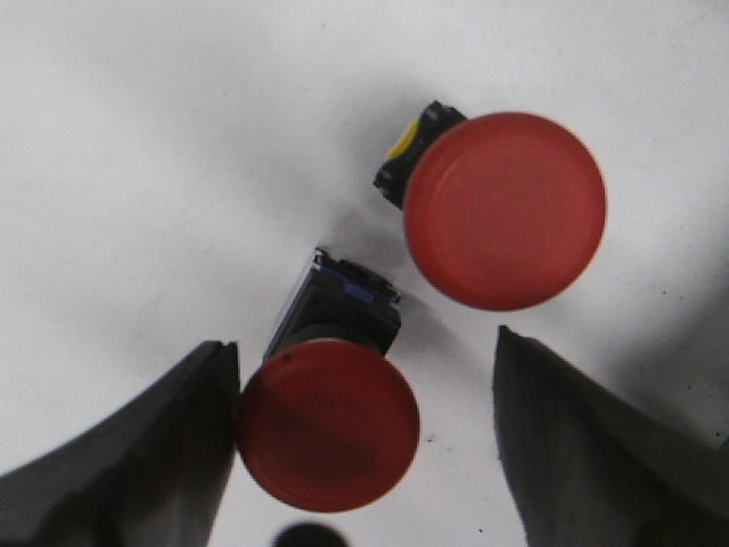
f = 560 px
How far does the camera sit from the spot at (513, 356) in m? Format: JSON
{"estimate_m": 0.119}
Which has the lower depth value, the spot at (316, 483) or the spot at (705, 388)? Format: JSON
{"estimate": "spot at (316, 483)"}
Identify the one closer to the camera: the spot at (473, 190) or the spot at (205, 147). Format: JSON
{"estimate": "spot at (473, 190)"}
what depth is the spot at (112, 388) at
I need it in m. Format: JSON
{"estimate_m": 0.194}
Please compute the straight-line distance between the spot at (112, 388) and the spot at (316, 483). I need it in m. Format: JSON
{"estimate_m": 0.108}
